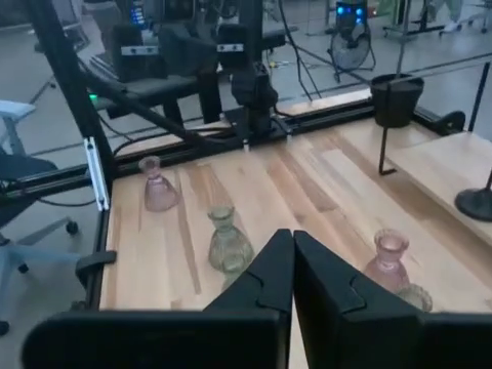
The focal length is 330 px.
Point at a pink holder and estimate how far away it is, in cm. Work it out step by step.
Pixel: (155, 185)
Edge pixels: (154, 156), (163, 211)
Size in the image = √((163 − 154)² + (211 − 156)²) = 56 px
Real size ≈ 10.5 cm
Distance from the camera = focal length × real size ÷ size in the image = 330 × 10.5 ÷ 56 = 61.9 cm
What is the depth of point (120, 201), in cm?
67.7
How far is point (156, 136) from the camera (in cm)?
88.4
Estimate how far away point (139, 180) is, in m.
0.733
